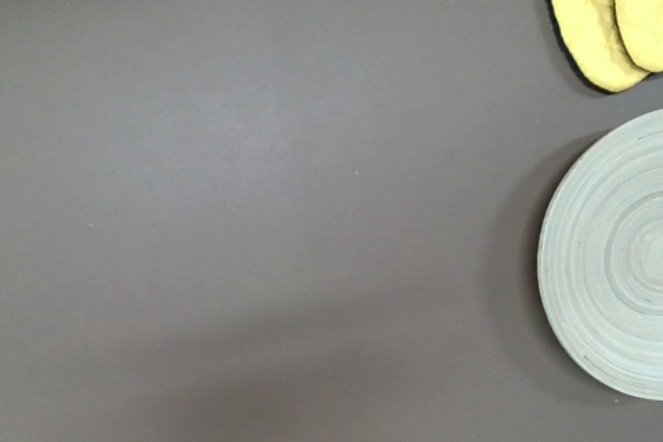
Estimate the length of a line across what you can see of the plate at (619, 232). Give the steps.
Real size ≈ 27.1 cm
Opposite edges: (618, 129), (618, 390)
Apparent size = 390 − 129 = 261 px
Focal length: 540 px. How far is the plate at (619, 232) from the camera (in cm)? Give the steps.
Depth = focal length × real size / apparent size = 540 × 27.1 / 261 = 56.1 cm
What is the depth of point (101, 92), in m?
0.537
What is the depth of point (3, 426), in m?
0.580
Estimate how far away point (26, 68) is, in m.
0.533
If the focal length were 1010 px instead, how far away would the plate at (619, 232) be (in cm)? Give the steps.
Depth = focal length × real size / apparent size = 1010 × 27.1 / 261 = 104.9 cm
